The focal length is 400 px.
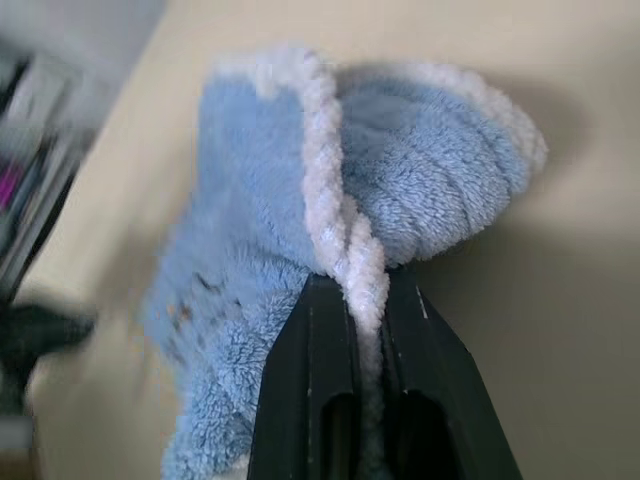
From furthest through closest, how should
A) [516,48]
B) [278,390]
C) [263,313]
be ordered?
[516,48] → [263,313] → [278,390]

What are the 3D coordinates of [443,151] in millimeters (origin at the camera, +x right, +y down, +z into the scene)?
(28, -19, 85)

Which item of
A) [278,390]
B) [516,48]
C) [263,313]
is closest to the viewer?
[278,390]

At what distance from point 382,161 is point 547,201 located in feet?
0.130

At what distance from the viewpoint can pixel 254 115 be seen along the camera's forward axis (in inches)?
4.33

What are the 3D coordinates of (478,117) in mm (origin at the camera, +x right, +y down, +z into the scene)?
(37, -27, 88)

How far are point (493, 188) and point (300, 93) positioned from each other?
0.049 m

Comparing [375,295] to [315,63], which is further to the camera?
[315,63]

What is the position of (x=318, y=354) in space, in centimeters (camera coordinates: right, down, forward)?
(0.1, 1.8, 6.3)

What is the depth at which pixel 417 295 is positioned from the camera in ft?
0.232

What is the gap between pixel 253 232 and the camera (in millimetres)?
106

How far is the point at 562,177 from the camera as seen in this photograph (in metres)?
0.090

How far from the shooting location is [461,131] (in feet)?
0.284

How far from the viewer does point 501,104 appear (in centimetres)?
9.0

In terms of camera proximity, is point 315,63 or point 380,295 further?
point 315,63

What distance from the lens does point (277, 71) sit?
102mm

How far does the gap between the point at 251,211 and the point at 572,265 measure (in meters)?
0.078

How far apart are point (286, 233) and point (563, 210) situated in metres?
0.063

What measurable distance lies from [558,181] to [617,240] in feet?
0.058

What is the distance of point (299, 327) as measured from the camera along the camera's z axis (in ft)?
0.223

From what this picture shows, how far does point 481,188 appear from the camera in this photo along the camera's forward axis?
8.3 cm

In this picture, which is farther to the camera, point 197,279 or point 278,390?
point 197,279
